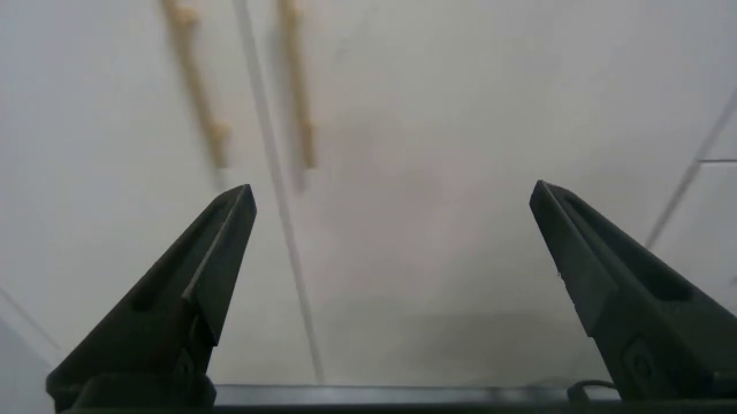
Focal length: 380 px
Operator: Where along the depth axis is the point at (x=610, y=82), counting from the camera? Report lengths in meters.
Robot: 0.301 m.
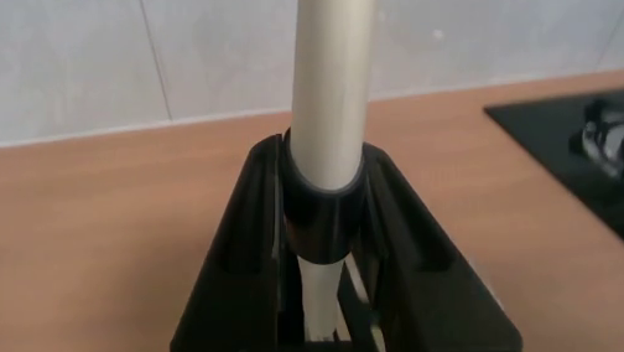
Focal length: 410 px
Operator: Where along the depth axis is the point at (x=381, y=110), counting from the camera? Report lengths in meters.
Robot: 0.676 m.
